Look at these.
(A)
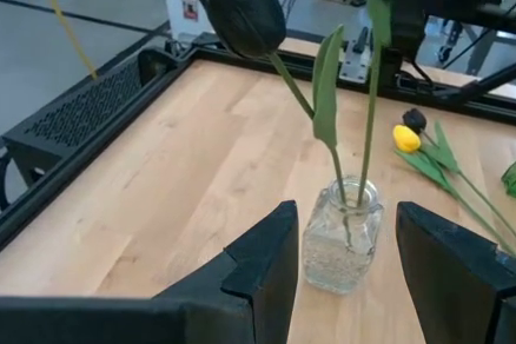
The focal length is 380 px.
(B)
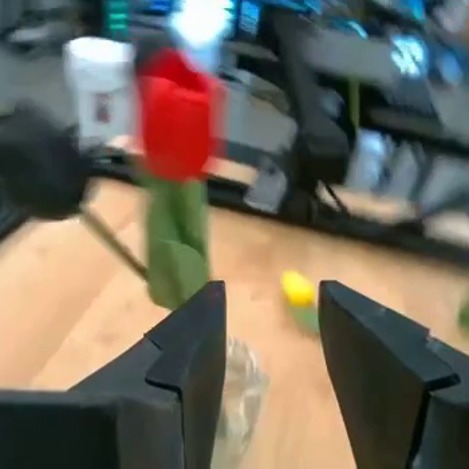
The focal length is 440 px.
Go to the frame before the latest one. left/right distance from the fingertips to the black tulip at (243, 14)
Left 4.3 cm
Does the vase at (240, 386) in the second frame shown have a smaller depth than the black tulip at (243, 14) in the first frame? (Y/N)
N
